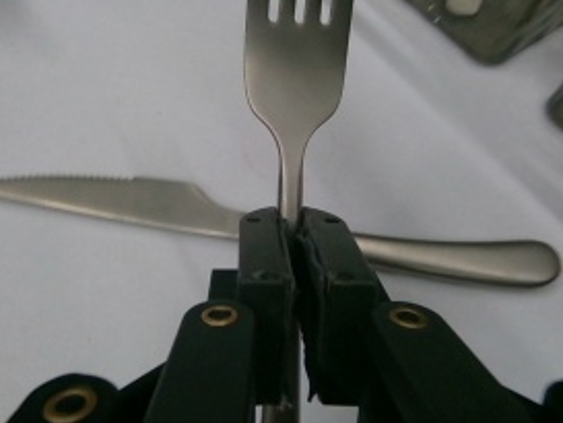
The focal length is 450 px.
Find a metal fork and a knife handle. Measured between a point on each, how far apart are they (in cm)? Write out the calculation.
Metal fork: pixel (295, 50), depth ≈ 10.8 cm
Knife handle: pixel (518, 263), depth ≈ 15.9 cm
Gap in the image plane ≈ 10.3 cm
Depth gap = 15.9 - 10.8 = 5.1 cm
Distance = √(gap in the image plane² + depth gap²) = √(10.3² + 5.1²) = 11.5 cm
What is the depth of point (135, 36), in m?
0.23
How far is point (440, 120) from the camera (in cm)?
19.0
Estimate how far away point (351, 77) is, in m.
0.20
